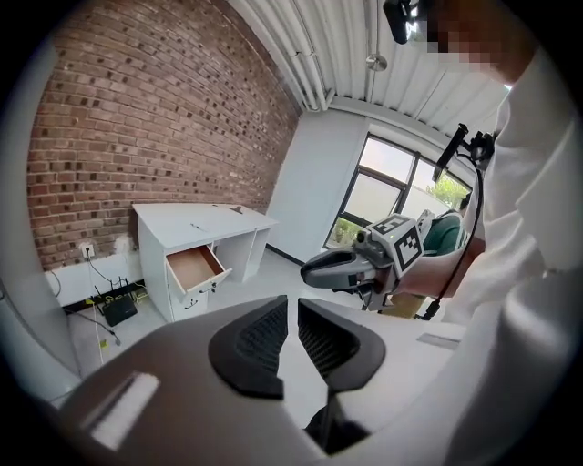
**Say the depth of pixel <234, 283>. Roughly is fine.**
approximately 1.5 m

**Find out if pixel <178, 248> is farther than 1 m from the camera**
no

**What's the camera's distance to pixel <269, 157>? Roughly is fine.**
approximately 1.9 m

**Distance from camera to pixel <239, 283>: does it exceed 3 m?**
no

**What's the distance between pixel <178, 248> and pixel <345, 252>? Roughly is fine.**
approximately 0.7 m

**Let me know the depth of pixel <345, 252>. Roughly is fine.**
approximately 0.2 m

